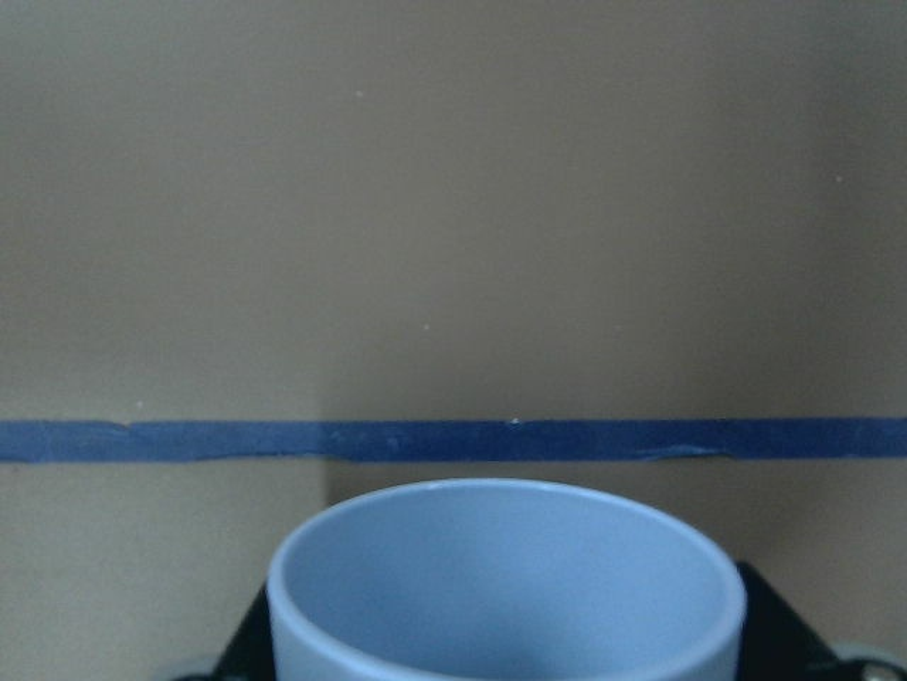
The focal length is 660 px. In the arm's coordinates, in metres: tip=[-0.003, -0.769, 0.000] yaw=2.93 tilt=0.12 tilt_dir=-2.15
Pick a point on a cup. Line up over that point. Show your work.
Cup: at (445, 580)
Where the gripper would land: (505, 579)
Gap right in the image ≈ -0.015 m
Gap up in the image ≈ 0.006 m
Image right, in the arm's axes = (cos(yaw), sin(yaw)) = (cos(2.93), sin(2.93)) = (-0.978, 0.210)
Image up, in the arm's axes = (-sin(yaw), cos(yaw)) = (-0.210, -0.978)
Move = gap right × image right + gap up × image up = -0.015 × (-0.978, 0.210) + 0.006 × (-0.210, -0.978) = (0.013, -0.009) m
Target = tip + move = (-0.003, -0.769) + (0.013, -0.009) = (0.010, -0.778) m
Length of the move = √(0.013² + (-0.009)²) = 0.016 m
Lined up before the move (within 0.02 m)? 0.016 < 0.02, so yes
